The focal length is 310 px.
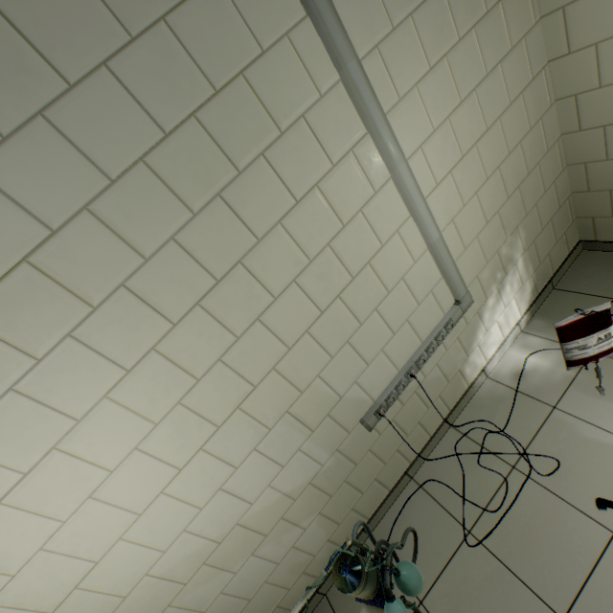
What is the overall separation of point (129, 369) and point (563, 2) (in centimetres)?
293

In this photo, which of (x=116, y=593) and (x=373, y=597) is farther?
(x=116, y=593)

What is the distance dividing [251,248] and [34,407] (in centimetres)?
99

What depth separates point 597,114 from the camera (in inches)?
77.7

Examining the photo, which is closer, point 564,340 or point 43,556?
point 564,340

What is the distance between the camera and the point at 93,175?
1023mm

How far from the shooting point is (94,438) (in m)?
1.22

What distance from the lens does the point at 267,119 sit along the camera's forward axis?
1.24 meters

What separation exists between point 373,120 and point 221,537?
2.24 m

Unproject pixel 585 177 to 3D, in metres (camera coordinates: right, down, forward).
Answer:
(2.09, -0.96, 2.29)

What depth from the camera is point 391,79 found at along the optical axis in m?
1.46

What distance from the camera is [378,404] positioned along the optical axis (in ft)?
6.30

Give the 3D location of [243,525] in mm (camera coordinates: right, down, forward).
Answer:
(-346, 1206, 1689)

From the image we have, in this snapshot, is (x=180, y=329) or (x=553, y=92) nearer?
(x=180, y=329)

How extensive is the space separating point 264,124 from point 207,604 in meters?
2.47

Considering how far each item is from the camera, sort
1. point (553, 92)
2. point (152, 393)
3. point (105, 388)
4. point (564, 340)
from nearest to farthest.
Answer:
point (564, 340) < point (105, 388) < point (152, 393) < point (553, 92)

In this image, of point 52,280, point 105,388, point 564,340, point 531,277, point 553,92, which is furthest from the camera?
point 531,277

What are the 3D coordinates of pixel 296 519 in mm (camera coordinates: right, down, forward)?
(-61, 1303, 1874)

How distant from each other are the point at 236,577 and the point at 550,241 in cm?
324

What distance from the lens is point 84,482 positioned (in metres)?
1.24

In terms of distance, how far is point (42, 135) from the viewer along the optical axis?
94 centimetres

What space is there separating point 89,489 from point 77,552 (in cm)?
30

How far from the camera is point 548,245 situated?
2486 mm
